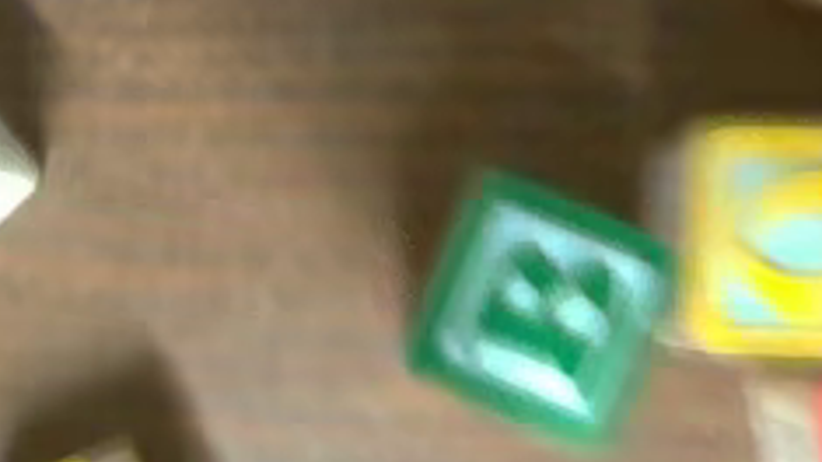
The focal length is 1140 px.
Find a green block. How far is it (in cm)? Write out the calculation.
Location: (550, 281)
Endpoints: (440, 267), (650, 354)
Span in the image = √((650 - 440)² + (354 - 267)²) = 227 px
Real span ≈ 3.1 cm
Depth = focal length · real span / span in the image = 1140 · 3.1 / 227 = 15.6 cm
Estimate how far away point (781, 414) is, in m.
0.17
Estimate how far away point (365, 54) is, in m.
0.19
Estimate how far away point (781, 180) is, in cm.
15.0
